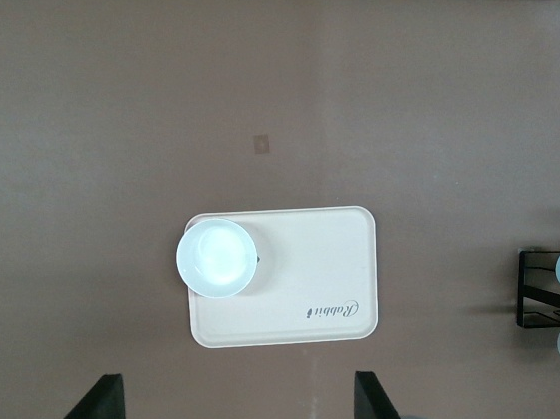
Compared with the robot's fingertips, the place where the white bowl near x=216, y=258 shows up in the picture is higher.
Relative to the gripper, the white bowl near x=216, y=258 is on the left.
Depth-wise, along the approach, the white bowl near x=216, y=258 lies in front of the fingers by 442 mm.
